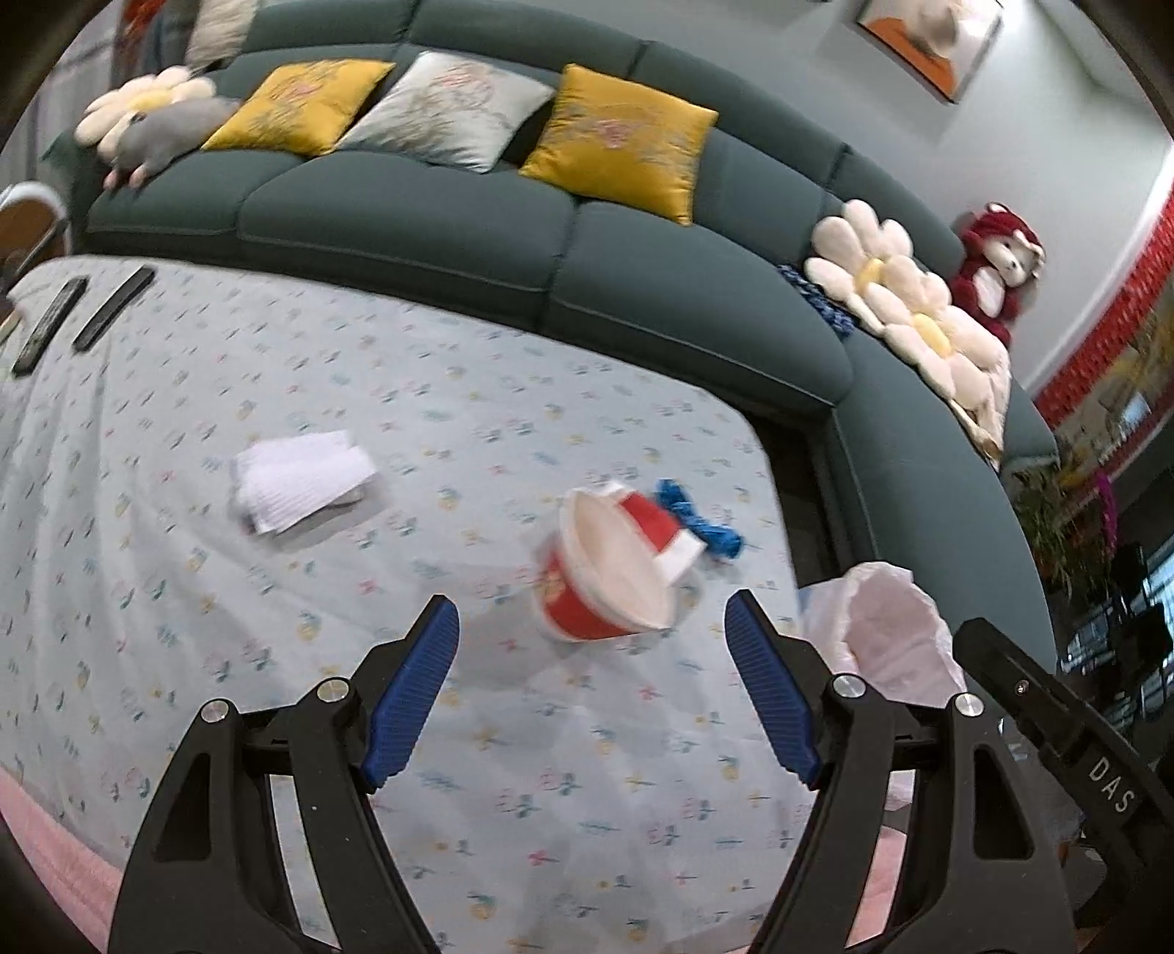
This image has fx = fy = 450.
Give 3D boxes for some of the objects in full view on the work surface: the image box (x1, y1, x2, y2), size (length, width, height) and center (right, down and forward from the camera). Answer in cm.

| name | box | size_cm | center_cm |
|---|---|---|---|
| red and white paper cup | [539, 484, 704, 641] | [11.9, 8.4, 8.6] | [2.2, 5.1, 28.5] |
| white folded cloth | [233, 431, 376, 534] | [10.2, 7.8, 2.1] | [-20.1, -0.1, 27.2] |

